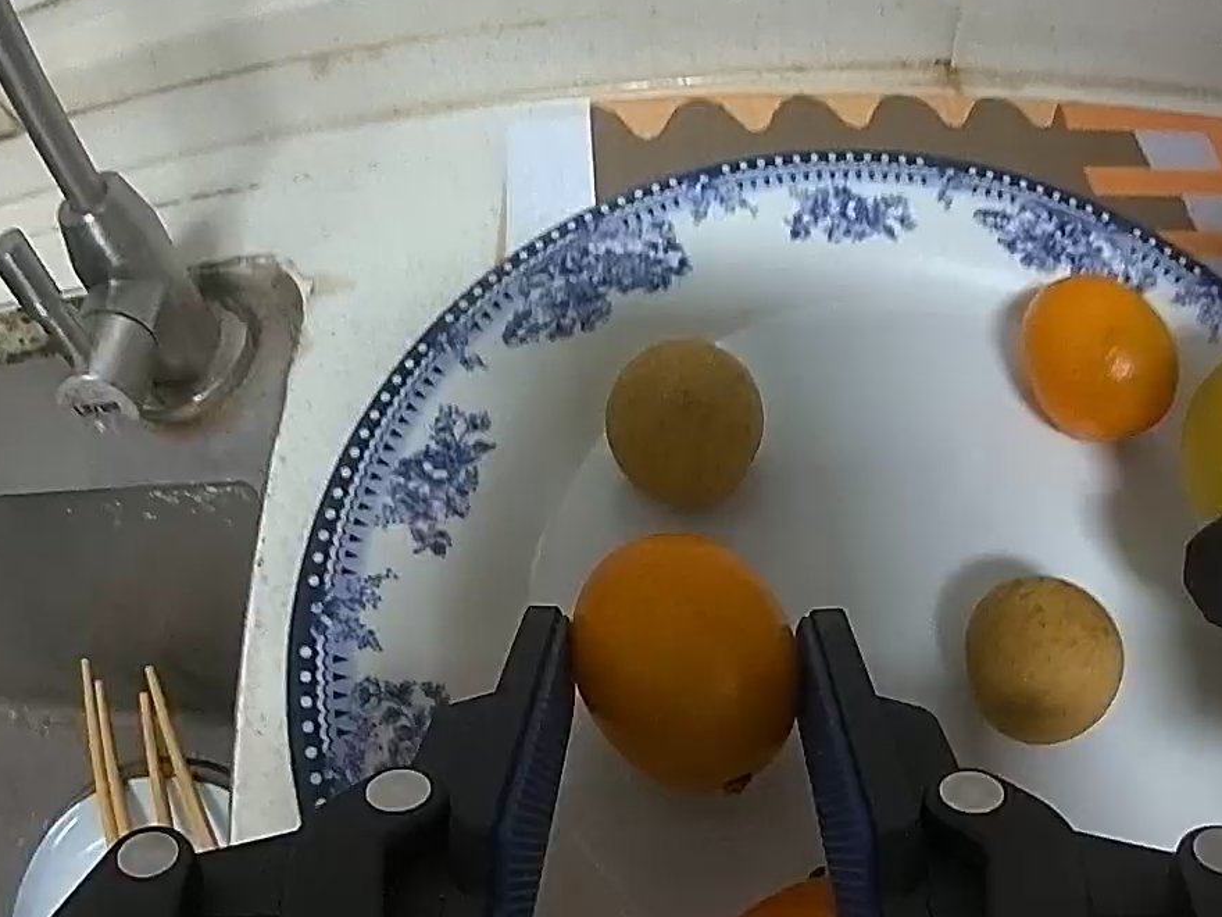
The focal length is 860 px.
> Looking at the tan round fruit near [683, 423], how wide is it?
2.7 cm
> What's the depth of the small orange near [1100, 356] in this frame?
14.6 cm
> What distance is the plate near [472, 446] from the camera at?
15.4 cm
